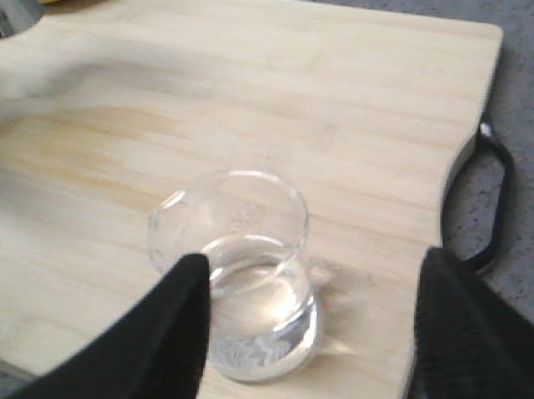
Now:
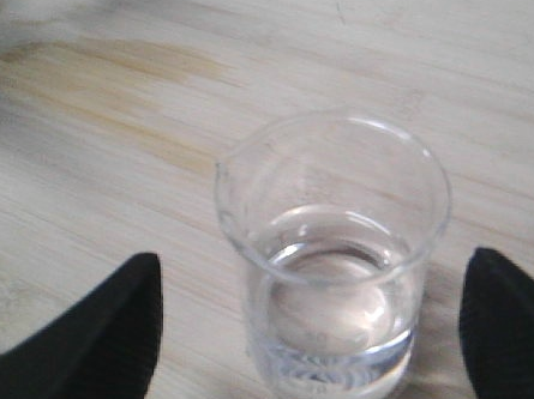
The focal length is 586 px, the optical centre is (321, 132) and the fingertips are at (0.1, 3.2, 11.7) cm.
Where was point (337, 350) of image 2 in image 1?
[257, 333]
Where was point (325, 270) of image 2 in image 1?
[247, 278]
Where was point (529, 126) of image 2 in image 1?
[419, 146]
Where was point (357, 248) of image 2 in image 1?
[268, 259]
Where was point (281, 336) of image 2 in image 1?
[220, 331]
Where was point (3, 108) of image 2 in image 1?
out of view
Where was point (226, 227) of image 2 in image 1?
[157, 262]
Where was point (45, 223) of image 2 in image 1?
[39, 266]
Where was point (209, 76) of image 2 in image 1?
[162, 131]
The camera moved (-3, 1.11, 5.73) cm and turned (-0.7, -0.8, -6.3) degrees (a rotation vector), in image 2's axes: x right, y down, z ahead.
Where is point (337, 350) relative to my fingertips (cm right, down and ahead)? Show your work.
Same point in image 1: (257, 333)
Lens distortion: small
Without the rotation = (257, 333) rotated by (0.7, 0.8, 6.3) degrees = (244, 317)
Parallax in x = 244 − 337 = -93 px
Pixels from centre = 244 − 321 = -77 px
Depth = (focal length × move right − pixels from centre × move ahead) / parallax = (586 × (-3) − (-77) × 5.73) / (-93) = (-1758 − (-441.21)) / (-93) = -1316.79 / (-93) = 14.2 cm
Right of the camera = (x − centre x) × depth / focal length = (337 − 321) × 14.2 / 586 = 0.4 cm
Down from the camera = (y − centre y) × depth / focal length = (350 − 132) × 14.2 / 586 = 5.3 cm
From the fingertips = (right, down, depth) − fingertips = (0.4, 5.3, 14.2) − (0.1, 3.2, 11.7) = (0.3, 2.1, 2.5) cm
Between the fingers? no
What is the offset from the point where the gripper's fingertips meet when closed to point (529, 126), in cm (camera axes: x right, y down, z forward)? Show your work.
Same point in image 1: (419, 146)
Lens distortion: small
Without the rotation = (419, 146) rotated by (0.7, 0.8, 6.3) degrees = (426, 150)
Parallax in x = 426 − 529 = -103 px
Pixels from centre = 426 − 321 = 105 px
Depth = (focal length × move right − pixels from centre × move ahead) / parallax = (586 × (-3) − 105 × 5.73) / (-103) = (-1758 − 601.65) / (-103) = -2359.65 / (-103) = 22.9 cm
Right of the camera = (x − centre x) × depth / focal length = (529 − 321) × 22.9 / 586 = 8.1 cm
Down from the camera = (y − centre y) × depth / focal length = (126 − 132) × 22.9 / 586 = -0.2 cm
From the fingertips = (right, down, depth) − fingertips = (8.1, -0.2, 22.9) − (0.1, 3.2, 11.7) = (8.0, -3.4, 11.2) cm
Between the fingers? no
